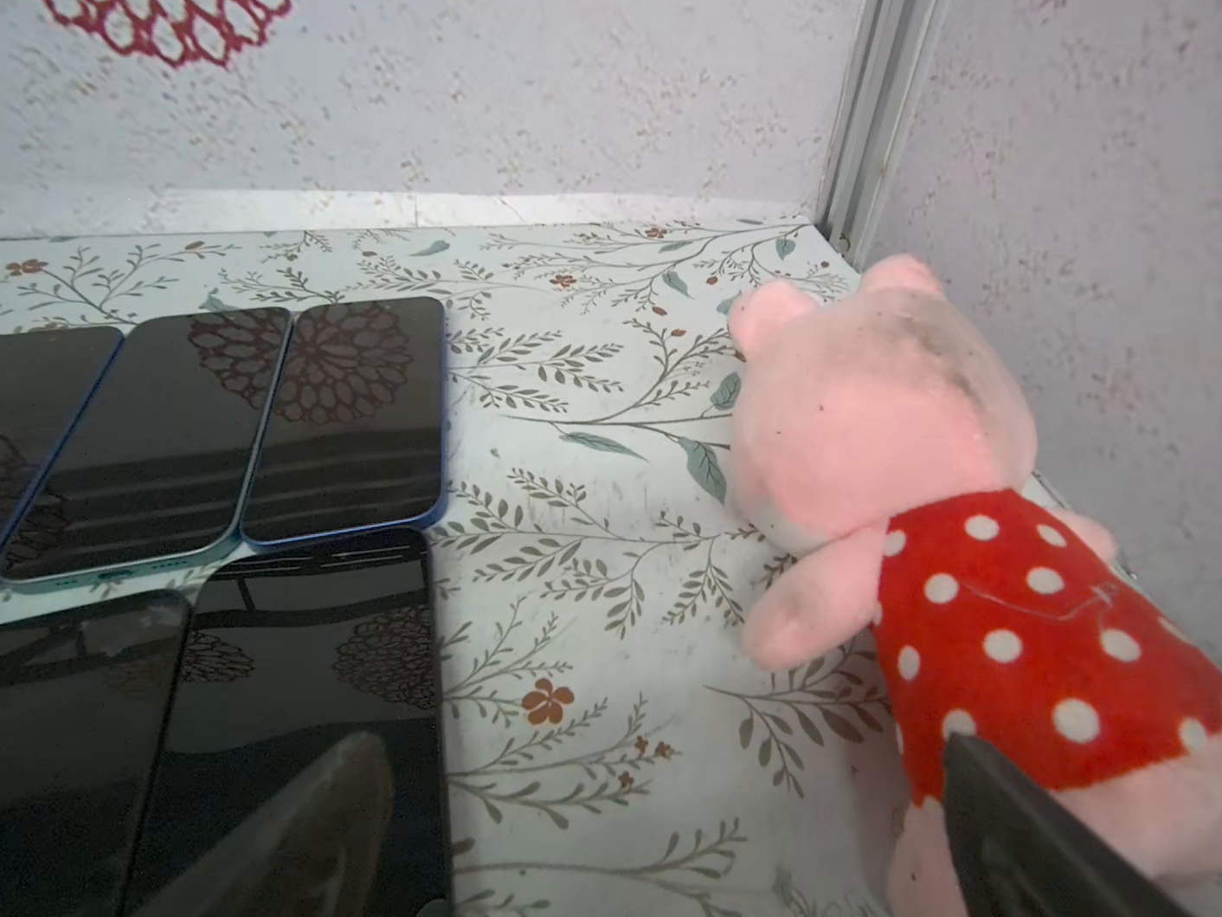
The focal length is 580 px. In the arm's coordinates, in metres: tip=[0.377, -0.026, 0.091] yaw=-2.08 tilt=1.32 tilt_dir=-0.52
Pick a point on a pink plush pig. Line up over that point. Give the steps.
Pink plush pig: pixel (876, 436)
Spot straight below the gripper: (645, 906)
Gap right in the picture ≈ 0.064 m
Gap up in the picture ≈ 0.091 m
Picture right, in the arm's axes = (cos(yaw), sin(yaw)) = (cos(-2.08), sin(-2.08)) = (-0.487, -0.873)
Picture up, in the arm's axes = (-sin(yaw), cos(yaw)) = (0.873, -0.487)
Move = gap right × picture right + gap up × picture up = 0.064 × (-0.487, -0.873) + 0.091 × (0.873, -0.487) = (0.048, -0.100) m
New position = tip + move = (0.377, -0.026) + (0.048, -0.100) = (0.425, -0.126) m
Length of the move = √(0.048² + (-0.100)²) = 0.111 m
Lined up before the move (within 0.02 m)? 0.111 ≥ 0.02, so no
